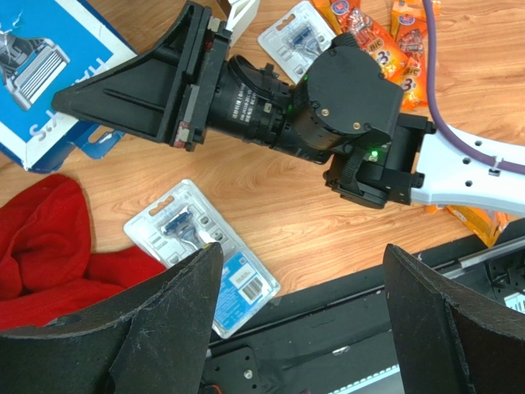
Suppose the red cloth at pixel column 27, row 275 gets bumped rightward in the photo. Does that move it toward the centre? yes
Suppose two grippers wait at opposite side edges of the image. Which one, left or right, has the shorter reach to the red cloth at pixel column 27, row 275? left
